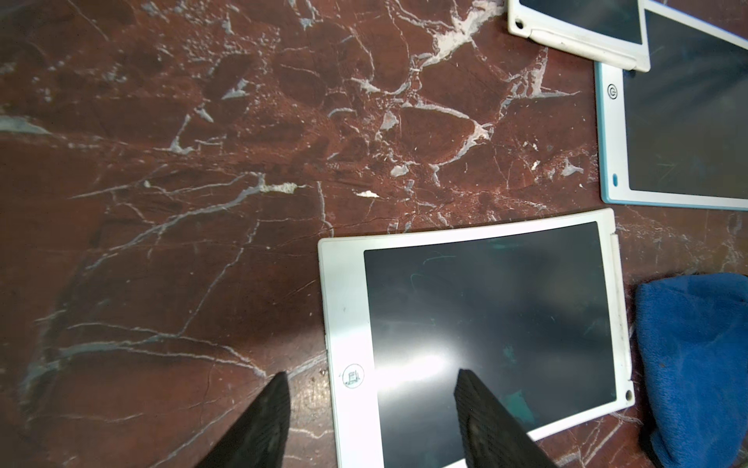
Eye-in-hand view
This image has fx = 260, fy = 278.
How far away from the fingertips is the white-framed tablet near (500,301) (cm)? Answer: about 13.5 cm
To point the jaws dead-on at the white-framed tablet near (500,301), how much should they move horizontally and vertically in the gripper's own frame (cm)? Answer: right by 9.3 cm, down by 4.1 cm
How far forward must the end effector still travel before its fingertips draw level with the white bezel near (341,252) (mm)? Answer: about 77 mm
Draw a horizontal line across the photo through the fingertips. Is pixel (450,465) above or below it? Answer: below
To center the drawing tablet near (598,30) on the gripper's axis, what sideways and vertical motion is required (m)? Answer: right by 0.194 m, up by 0.132 m
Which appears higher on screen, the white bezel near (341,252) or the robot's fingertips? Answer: the white bezel near (341,252)
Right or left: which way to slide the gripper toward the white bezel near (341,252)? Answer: left
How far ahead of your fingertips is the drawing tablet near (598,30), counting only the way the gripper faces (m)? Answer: about 0.213 m
